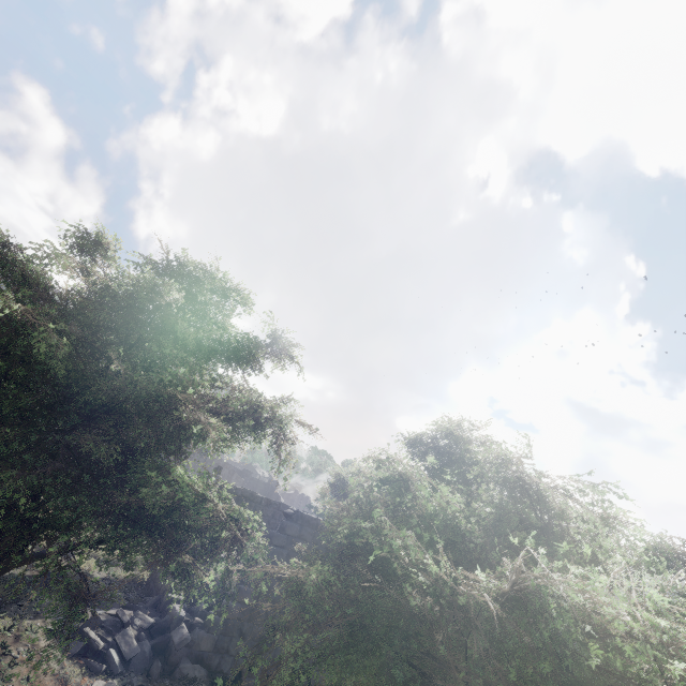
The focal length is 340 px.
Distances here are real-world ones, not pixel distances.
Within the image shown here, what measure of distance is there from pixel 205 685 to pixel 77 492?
8.00m

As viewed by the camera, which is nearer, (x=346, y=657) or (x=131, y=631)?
(x=346, y=657)

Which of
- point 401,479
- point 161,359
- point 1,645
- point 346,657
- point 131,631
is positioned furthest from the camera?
point 131,631

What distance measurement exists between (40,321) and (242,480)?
45.2m

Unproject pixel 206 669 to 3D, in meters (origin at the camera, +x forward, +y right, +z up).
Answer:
(9.52, -3.79, -9.06)

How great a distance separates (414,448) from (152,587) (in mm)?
11542

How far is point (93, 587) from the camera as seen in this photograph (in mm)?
11133

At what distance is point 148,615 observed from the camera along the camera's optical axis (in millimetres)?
10539

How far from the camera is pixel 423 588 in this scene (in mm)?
2156

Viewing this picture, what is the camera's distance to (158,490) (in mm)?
4473

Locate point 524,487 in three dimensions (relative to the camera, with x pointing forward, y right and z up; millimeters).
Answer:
(4324, 2290, -1818)

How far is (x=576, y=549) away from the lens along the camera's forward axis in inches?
148

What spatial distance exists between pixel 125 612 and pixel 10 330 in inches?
381

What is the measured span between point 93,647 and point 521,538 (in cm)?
1115

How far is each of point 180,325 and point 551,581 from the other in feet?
21.0

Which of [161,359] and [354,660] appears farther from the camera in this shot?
[161,359]

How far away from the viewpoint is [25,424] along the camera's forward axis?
488cm

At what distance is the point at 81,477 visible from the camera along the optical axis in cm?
528

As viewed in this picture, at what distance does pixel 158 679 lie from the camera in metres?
8.64

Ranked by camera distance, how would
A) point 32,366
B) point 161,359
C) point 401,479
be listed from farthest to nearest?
point 161,359
point 32,366
point 401,479

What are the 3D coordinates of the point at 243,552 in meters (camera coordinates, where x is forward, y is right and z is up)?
(4.35, -1.26, -2.66)

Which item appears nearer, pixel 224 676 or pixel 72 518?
pixel 72 518

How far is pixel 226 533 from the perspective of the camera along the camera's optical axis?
4656 mm
